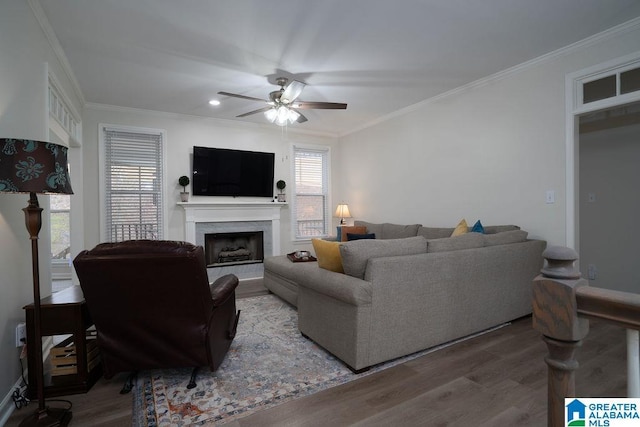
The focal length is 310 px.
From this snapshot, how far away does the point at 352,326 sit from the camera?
2.20 m

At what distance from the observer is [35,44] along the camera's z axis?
2445 mm

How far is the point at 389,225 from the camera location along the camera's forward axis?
511cm

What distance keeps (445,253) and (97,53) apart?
3920 millimetres

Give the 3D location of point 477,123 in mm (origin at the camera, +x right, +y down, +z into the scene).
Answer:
(2066, -1180, 4043)

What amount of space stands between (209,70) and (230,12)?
1.16m

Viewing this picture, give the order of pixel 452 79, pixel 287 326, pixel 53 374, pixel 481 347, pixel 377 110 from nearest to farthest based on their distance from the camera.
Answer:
1. pixel 53 374
2. pixel 481 347
3. pixel 287 326
4. pixel 452 79
5. pixel 377 110

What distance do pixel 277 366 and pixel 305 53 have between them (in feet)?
9.73

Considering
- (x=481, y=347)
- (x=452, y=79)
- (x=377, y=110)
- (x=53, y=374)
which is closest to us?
(x=53, y=374)

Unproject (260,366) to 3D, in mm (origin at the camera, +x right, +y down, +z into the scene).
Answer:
(-458, 1179, 2375)

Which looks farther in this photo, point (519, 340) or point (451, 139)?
point (451, 139)

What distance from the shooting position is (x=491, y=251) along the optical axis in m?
2.83

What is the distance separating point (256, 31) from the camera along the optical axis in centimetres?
282

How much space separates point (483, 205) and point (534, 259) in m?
1.00

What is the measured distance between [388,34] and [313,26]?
28.1 inches

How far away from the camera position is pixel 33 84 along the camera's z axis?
2.37 meters

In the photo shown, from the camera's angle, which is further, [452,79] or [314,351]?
[452,79]

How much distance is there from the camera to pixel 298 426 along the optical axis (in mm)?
1709

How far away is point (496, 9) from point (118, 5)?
3.07 metres

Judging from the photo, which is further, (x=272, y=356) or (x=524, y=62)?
(x=524, y=62)

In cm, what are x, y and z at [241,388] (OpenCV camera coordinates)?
(-53, 119, 209)

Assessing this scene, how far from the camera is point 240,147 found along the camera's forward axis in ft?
18.5

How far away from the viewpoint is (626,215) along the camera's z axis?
3.81m
